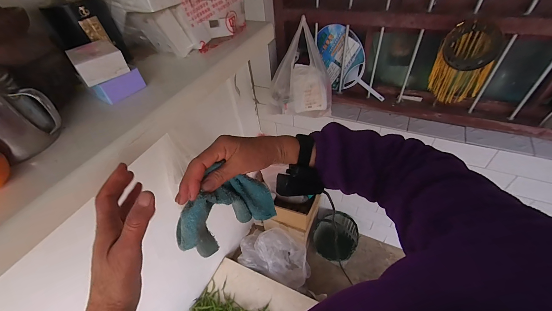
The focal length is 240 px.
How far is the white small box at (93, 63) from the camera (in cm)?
39.4
